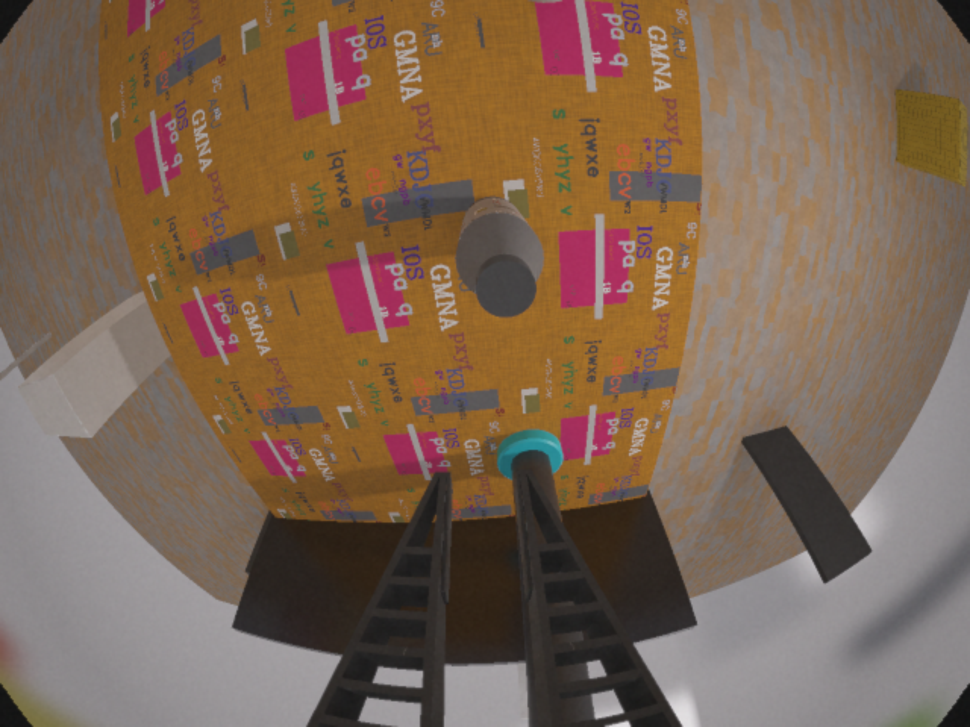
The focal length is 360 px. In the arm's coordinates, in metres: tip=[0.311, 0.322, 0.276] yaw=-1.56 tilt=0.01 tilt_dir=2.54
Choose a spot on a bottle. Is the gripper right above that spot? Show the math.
Bottle: pixel (499, 273)
Spot straight below the gripper: (479, 250)
Error right in the image ~ 0.010 m
Error up in the image ~ 0.035 m, ignoring height (the point only appears below the landing spot because of the viewpoint)
Image right, in the arm's axes = (cos(yaw), sin(yaw)) = (cos(-1.56), sin(-1.56)) = (0.011, -1.000)
Image up, in the arm's axes = (-sin(yaw), cos(yaw)) = (1.000, 0.011)
Move = error right * image right + error up * image up = 0.010 * (0.011, -1.000) + 0.035 * (1.000, 0.011) = (0.035, -0.010) m
Target = tip + move = (0.311, 0.322) + (0.035, -0.010) = (0.346, 0.312) m
Length of the move = sqrt(0.035**2 + (-0.010)**2) = 0.036 m
Lined up (within 0.02 m)? 0.036 >= 0.02, so no
